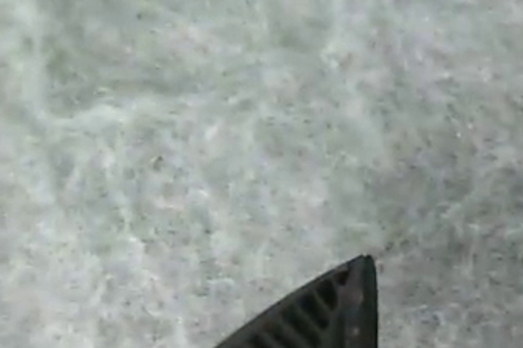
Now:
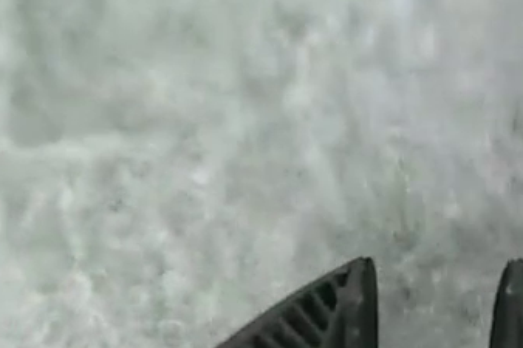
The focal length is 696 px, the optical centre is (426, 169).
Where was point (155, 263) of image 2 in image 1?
[201, 223]
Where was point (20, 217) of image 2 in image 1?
[69, 181]
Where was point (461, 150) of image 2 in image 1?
[513, 92]
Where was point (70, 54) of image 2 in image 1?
[100, 11]
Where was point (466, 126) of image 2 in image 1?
[518, 65]
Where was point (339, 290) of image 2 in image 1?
on the gripper
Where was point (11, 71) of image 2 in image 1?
[43, 35]
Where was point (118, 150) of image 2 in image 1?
[157, 110]
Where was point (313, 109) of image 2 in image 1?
[352, 55]
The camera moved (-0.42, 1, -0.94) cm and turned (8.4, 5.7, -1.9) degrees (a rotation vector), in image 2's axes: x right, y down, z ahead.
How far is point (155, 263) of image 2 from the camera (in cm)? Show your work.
Same point in image 1: (201, 223)
Lens distortion: small
Without the rotation = (201, 223) rotated by (-8.4, -5.7, 1.9) degrees = (112, 323)
Disparity in y = 323 - 263 = 60 px
Pixels from centre = 323 - 169 = 154 px
Depth = (focal length × move down - pixels from centre × move ahead) / disparity = (696 × 1 - 154 × (-0.94)) / 60 = (696 - (-144.76)) / 60 = 840.76 / 60 = 14.0 cm
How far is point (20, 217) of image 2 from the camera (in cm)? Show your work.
Same point in image 1: (69, 181)
Lens distortion: small
Without the rotation = (69, 181) rotated by (-8.4, -5.7, 1.9) degrees = (-31, 274)
Disparity in y = 274 - 217 = 57 px
Pixels from centre = 274 - 169 = 105 px
Depth = (focal length × move down - pixels from centre × move ahead) / disparity = (696 × 1 - 105 × (-0.94)) / 57 = (696 - (-98.7)) / 57 = 794.7 / 57 = 13.9 cm
